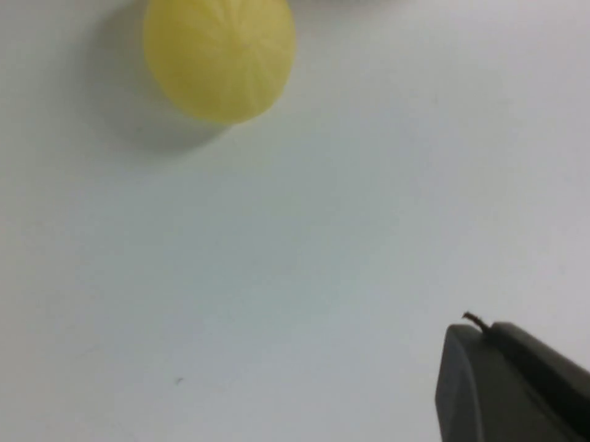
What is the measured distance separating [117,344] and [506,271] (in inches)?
7.17

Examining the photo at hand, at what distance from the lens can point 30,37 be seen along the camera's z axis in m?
0.191

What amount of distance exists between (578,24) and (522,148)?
66mm

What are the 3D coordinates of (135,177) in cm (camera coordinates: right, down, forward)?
(-6.1, -1.7, 20.8)

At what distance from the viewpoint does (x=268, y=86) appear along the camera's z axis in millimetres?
194

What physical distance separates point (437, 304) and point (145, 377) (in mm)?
135

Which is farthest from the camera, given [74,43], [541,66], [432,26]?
[541,66]

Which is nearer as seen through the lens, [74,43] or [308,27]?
[74,43]

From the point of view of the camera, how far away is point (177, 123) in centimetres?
21.2

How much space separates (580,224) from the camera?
0.286m

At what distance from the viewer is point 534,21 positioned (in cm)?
26.5

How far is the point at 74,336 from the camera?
8.12 inches

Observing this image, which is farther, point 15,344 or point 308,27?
point 308,27

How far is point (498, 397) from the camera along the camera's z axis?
0.302ft

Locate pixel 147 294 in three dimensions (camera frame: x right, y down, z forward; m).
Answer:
(-0.058, 0.029, 0.214)

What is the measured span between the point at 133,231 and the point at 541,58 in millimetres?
203

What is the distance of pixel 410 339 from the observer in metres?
0.258

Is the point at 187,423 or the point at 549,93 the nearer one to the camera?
the point at 187,423

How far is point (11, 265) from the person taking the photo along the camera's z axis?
0.644ft

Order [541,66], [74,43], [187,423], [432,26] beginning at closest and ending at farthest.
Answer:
[74,43] → [187,423] → [432,26] → [541,66]

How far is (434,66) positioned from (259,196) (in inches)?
3.84

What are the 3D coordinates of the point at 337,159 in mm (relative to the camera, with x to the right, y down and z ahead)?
(18, -26, 236)

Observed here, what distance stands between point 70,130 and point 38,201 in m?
0.028
